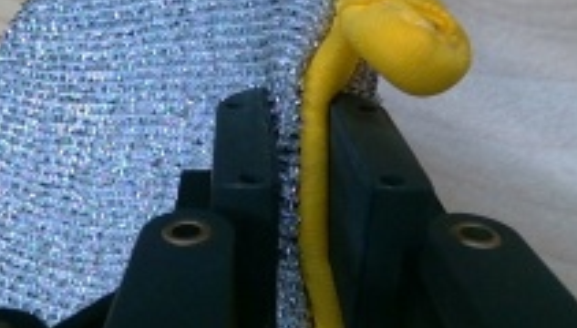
In this image, the depth of point (99,86) is roughly 10.9 centimetres.
The camera sees point (411,195) at a depth of 7.6 centimetres.
From the camera's viewpoint, the farther of point (397,255) and point (168,9) is point (168,9).
